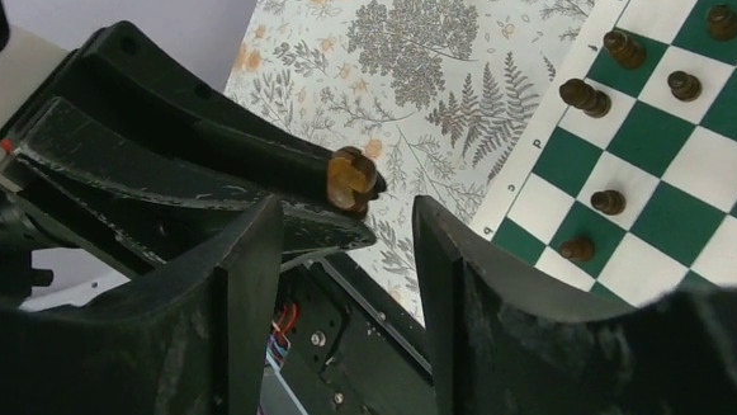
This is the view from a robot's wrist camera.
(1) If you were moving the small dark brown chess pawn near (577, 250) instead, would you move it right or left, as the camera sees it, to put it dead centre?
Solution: Left
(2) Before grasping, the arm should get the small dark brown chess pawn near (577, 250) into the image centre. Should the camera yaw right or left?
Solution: Right
